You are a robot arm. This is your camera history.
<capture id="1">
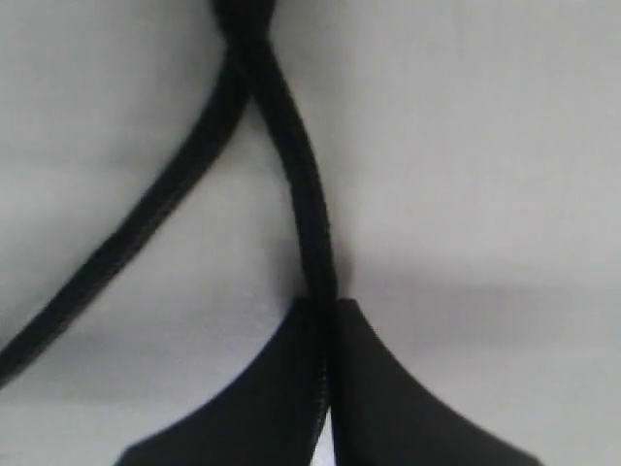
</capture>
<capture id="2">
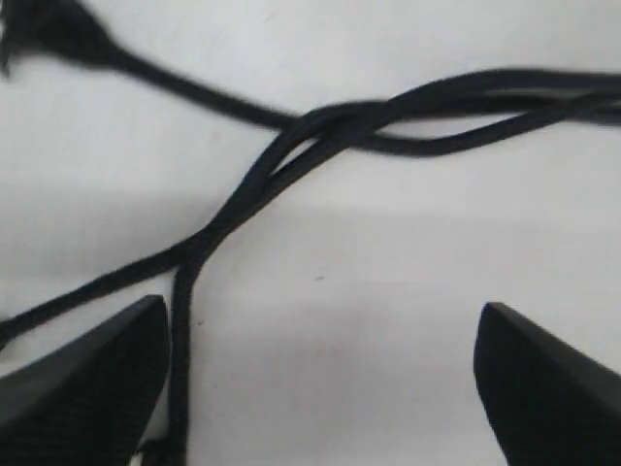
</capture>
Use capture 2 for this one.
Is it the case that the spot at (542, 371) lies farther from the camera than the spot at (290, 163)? no
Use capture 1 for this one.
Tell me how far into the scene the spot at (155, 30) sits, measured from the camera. 7.6 cm
